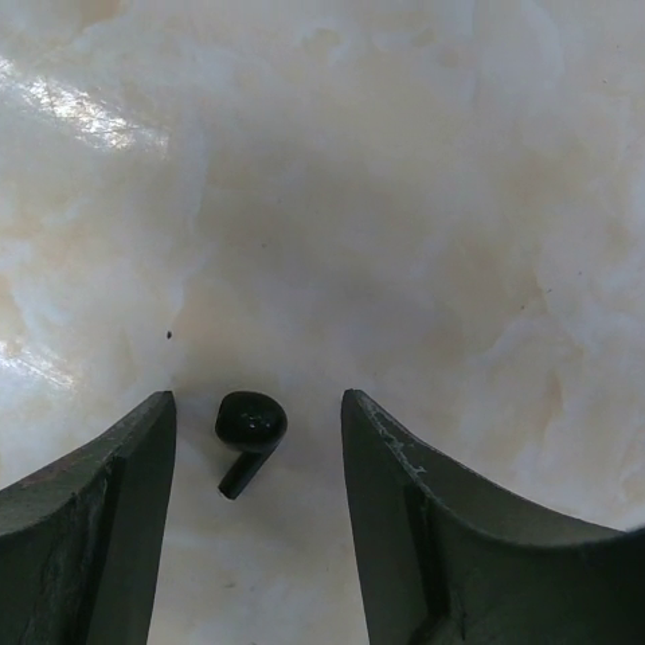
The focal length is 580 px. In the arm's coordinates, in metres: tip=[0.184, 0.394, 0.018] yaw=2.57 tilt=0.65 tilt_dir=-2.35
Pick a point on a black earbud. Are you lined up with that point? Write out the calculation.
Black earbud: pixel (250, 426)
Going straight down, the gripper lands at: (255, 399)
Error right in the picture ≈ -0.001 m
Error up in the picture ≈ -0.008 m
Picture right, in the arm's axes = (cos(yaw), sin(yaw)) = (cos(2.57), sin(2.57)) = (-0.841, 0.541)
Picture up, in the arm's axes = (-sin(yaw), cos(yaw)) = (-0.541, -0.841)
Move = error right × picture right + error up × picture up = -0.001 × (-0.841, 0.541) + (-0.008) × (-0.541, -0.841) = (0.005, 0.006) m
Goal = tip + move = (0.184, 0.394) + (0.005, 0.006) = (0.189, 0.400) m
Distance to move = √(0.005² + 0.006²) = 0.008 m
Lined up (within 0.02 m)? 0.008 < 0.02, so yes
